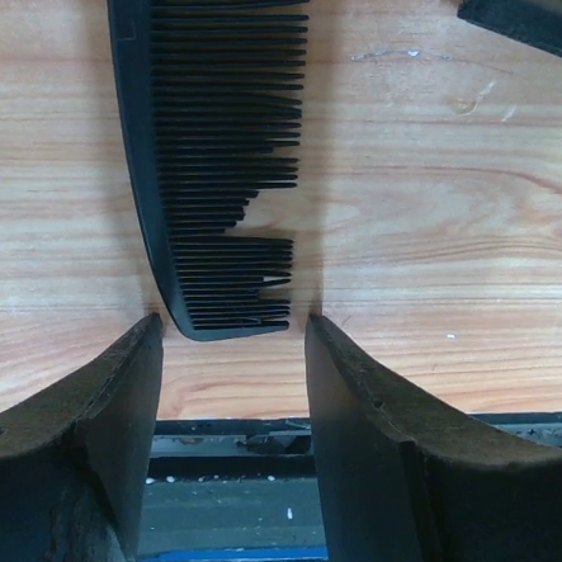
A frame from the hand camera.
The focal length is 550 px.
- How far apart are the jaw tips and the black comb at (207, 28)? Use inches. Answer in a sentence.
- I'd put it at 3 in.
